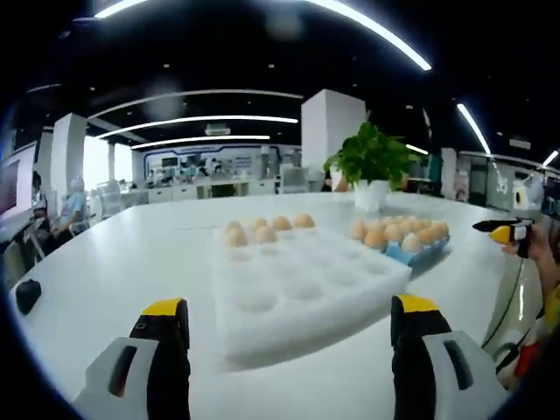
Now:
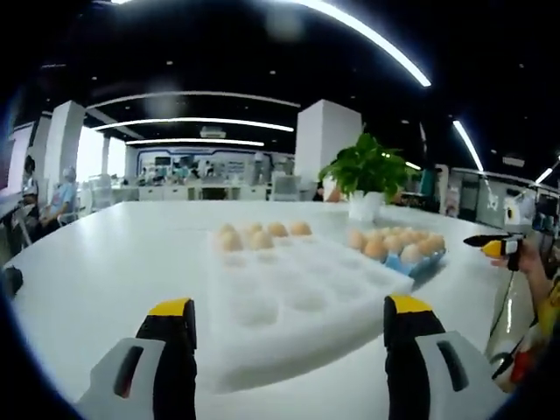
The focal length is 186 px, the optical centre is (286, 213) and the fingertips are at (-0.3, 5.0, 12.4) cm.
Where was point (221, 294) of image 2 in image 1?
[227, 287]
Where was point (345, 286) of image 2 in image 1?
[344, 277]
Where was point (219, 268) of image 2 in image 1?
[224, 263]
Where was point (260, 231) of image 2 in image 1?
[264, 226]
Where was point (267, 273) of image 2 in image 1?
[270, 266]
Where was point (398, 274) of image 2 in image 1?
[397, 263]
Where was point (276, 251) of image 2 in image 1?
[279, 245]
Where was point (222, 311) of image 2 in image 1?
[227, 302]
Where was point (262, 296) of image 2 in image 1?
[265, 288]
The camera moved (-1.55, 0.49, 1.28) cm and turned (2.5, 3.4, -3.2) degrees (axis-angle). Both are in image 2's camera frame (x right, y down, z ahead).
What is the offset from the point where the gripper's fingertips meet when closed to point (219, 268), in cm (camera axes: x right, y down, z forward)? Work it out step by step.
Same point in image 1: (224, 263)
Lens distortion: too large to triangulate
Estimated depth ≈ 21.6 cm
Right of the camera ≈ -8.4 cm
Down from the camera ≈ 6.9 cm
From the fingertips = (right, down, depth) - fingertips = (-8.4, 6.9, 21.6) - (-0.3, 5.0, 12.4) = (-8.1, 1.9, 9.2) cm
Between the fingers? no
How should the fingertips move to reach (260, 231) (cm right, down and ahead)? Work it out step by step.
Same point in image 1: (264, 226)
Lens distortion: small
With the camera's turn undone = (264, 226) rotated by (-2.5, -3.4, 3.2) degrees = (252, 233)
Parallax in x = 252 - 260 = -8 px, too small to triangulate
Estimated depth ≈ 30.9 cm
Right of the camera = (x - centre x) · depth / focal length = (260 - 286) · 30.9 / 186 = -4.3 cm
Down from the camera = (y - centre y) · depth / focal length = (231 - 213) · 30.9 / 186 = 3.0 cm
From the fingertips = (right, down, depth) - fingertips = (-4.3, 3.0, 30.9) - (-0.3, 5.0, 12.4) = (-4.0, -2.0, 18.5) cm
Between the fingers? no
